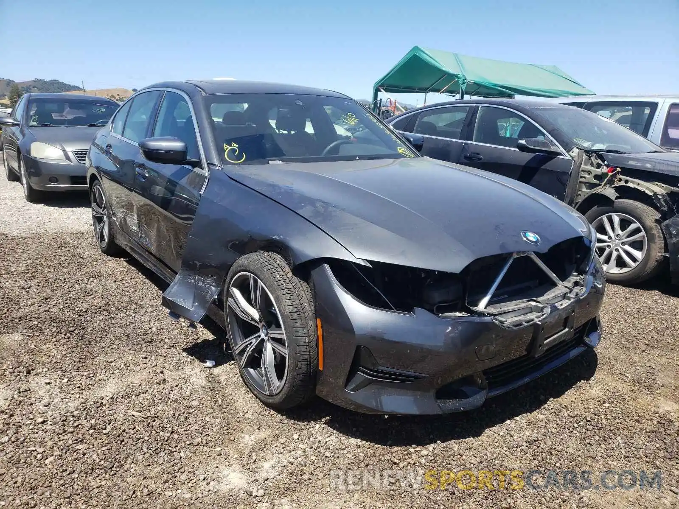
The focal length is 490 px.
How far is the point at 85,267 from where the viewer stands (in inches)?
177

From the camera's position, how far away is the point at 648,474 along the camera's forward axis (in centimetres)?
207

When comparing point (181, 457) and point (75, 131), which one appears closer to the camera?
point (181, 457)

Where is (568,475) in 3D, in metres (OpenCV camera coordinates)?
(0.97, 0.93, 2.06)

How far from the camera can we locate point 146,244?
3.64 metres

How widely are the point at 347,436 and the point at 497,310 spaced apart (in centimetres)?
91

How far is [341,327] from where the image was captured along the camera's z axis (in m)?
2.04

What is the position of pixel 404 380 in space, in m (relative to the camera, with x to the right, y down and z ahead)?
(0.27, 0.53, 2.07)

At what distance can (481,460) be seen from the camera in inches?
84.7

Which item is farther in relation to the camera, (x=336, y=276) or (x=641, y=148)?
(x=641, y=148)

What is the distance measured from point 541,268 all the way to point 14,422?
264 centimetres

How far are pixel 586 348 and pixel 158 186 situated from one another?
276 centimetres

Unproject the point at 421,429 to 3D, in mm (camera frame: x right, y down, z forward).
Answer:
(396, 844, 2354)

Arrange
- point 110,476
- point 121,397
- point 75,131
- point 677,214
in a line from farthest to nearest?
point 75,131 → point 677,214 → point 121,397 → point 110,476

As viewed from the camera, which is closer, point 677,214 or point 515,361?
point 515,361

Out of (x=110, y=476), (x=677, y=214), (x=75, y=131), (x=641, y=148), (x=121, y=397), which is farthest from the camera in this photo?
(x=75, y=131)

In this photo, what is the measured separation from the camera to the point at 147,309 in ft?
12.0

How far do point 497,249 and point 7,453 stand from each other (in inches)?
91.4

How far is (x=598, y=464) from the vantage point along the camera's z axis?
213cm

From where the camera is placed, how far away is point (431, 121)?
6.10 meters

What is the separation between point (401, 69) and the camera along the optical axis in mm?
17281

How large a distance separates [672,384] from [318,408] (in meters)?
2.01

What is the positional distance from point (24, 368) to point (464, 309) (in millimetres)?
2478
